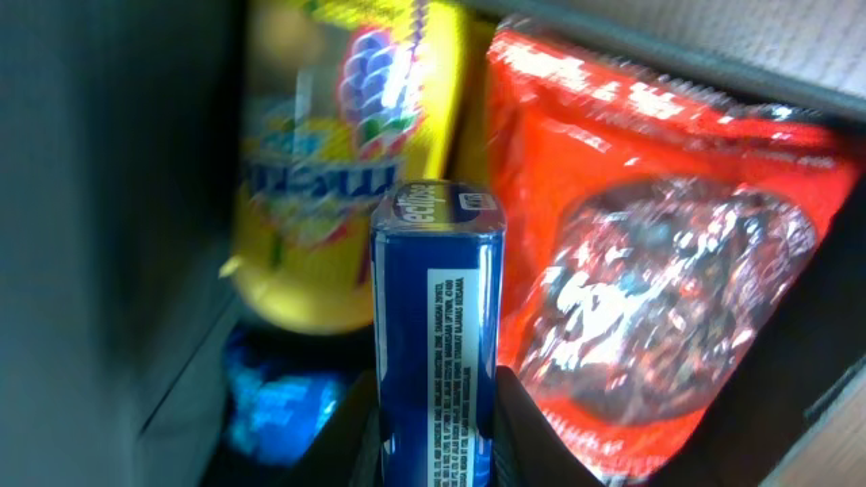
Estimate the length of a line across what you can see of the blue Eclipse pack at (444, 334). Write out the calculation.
Physical size ≈ 1.9 cm
Opposite edges: (376, 334), (497, 334)
Apparent size = 497 − 376 = 121 px
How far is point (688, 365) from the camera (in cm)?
12.5
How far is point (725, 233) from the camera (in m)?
0.12
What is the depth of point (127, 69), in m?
0.08
